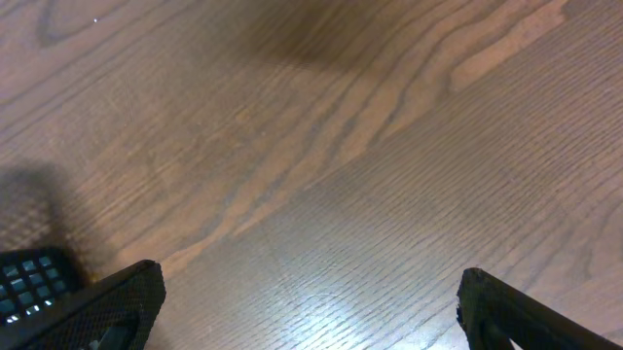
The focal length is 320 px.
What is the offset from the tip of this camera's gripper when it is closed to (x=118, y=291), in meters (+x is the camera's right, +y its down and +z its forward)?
(-0.046, -0.006, -0.018)

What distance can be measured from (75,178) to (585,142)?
1.438 ft

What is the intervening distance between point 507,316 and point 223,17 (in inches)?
11.47

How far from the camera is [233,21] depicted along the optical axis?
0.28m

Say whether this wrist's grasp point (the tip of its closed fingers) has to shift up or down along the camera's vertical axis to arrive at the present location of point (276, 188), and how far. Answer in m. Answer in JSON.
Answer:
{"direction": "up", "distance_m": 0.022}

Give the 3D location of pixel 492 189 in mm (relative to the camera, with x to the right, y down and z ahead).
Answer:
(148, 12, 254)

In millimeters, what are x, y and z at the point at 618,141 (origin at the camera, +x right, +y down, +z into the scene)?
(241, -25, 244)

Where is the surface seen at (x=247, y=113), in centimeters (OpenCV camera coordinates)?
(-5.3, -5.3, 27.4)

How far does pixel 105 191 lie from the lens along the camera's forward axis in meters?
0.29

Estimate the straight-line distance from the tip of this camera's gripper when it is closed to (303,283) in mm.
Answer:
185

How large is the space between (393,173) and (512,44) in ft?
0.46

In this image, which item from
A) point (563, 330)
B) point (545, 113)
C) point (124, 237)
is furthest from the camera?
point (124, 237)

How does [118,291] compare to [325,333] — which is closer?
[118,291]

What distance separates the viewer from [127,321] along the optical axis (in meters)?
0.08

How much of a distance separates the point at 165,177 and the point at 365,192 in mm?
176

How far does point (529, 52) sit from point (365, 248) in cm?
20.6

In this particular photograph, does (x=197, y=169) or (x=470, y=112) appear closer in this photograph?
(x=470, y=112)

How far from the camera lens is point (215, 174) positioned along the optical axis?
27.7 centimetres

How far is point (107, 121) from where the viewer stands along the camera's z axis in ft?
0.94

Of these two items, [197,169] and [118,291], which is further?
[197,169]

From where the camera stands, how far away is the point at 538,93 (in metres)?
0.25

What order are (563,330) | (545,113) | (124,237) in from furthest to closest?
1. (124,237)
2. (545,113)
3. (563,330)

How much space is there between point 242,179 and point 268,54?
0.11m

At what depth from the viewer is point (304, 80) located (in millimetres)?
269

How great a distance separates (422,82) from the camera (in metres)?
0.26

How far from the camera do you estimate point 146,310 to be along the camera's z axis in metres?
0.09

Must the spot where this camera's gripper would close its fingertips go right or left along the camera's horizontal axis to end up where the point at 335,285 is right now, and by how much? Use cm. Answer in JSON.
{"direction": "right", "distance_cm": 2.3}
